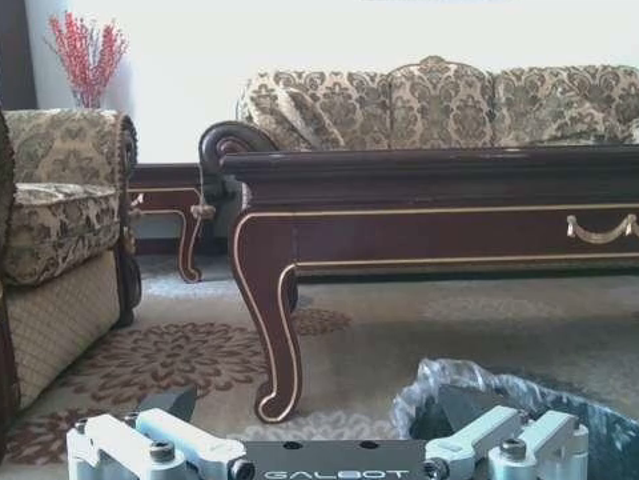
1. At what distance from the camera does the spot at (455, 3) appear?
It's roughly 290.4 cm from the lens.
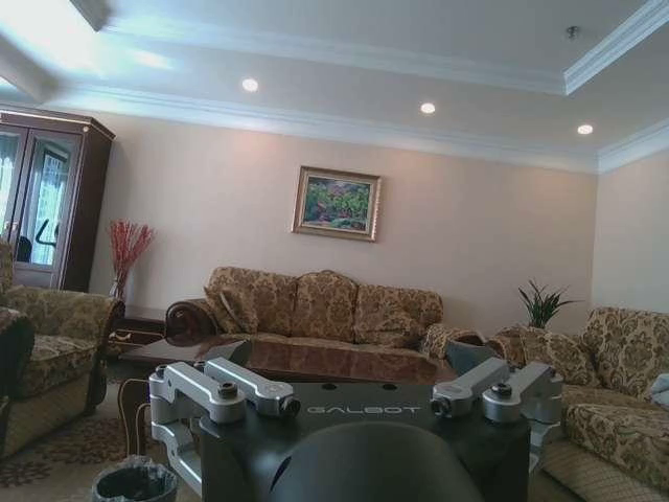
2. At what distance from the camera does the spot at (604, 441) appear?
It's roughly 167.1 cm from the lens.
